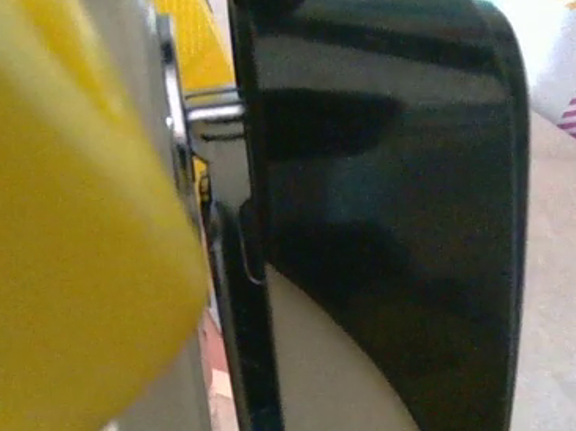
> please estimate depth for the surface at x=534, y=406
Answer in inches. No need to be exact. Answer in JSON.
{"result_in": 13}
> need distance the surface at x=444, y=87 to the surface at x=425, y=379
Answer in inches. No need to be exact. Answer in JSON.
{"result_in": 1}
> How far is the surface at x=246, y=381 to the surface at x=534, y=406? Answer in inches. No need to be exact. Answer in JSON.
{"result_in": 12}
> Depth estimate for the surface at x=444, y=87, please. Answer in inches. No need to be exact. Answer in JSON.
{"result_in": 2}
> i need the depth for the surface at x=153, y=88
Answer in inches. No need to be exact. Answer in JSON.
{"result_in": 2}
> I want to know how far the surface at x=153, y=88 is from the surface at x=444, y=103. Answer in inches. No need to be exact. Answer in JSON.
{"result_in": 1}
